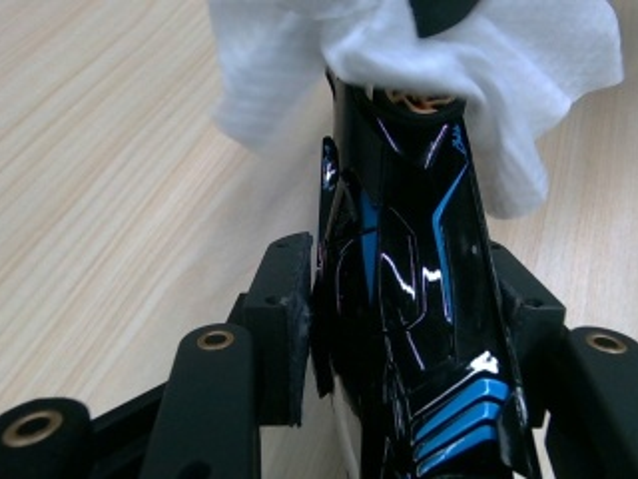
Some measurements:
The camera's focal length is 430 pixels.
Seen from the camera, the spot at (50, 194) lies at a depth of 17.6 centimeters.
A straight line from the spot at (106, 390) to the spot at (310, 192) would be 9.4 centimeters long.
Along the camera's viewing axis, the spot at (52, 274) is 15.7 centimeters out.
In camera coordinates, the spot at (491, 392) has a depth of 6.0 centimeters.
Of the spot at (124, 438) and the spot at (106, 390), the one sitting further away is the spot at (106, 390).
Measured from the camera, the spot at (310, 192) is 16.6 centimeters away.
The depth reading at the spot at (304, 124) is 18.7 centimeters.
